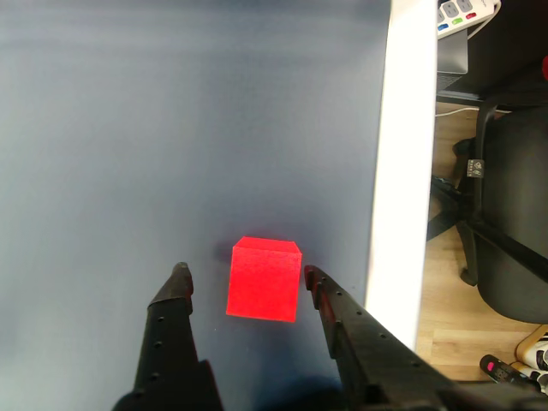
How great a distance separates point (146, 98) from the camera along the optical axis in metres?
0.167

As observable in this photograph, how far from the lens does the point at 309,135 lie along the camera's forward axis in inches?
6.60

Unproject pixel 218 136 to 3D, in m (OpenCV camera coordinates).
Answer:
(-0.039, -0.054, 0.167)

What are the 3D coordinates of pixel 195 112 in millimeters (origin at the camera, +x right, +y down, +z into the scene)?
(-57, -73, 167)

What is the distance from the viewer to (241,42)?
0.169 metres

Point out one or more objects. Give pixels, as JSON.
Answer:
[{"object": "red cube", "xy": [264, 281]}]

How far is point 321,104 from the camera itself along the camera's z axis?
0.169 meters

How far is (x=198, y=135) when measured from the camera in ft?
0.546

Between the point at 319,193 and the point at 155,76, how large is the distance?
0.161 meters

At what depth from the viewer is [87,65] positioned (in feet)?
0.548

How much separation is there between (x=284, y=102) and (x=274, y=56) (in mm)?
38

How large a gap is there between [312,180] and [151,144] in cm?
13.1

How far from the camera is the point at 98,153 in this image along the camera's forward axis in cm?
16.5

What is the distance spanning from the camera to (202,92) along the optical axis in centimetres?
16.7

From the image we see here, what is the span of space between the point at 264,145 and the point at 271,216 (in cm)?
5.6
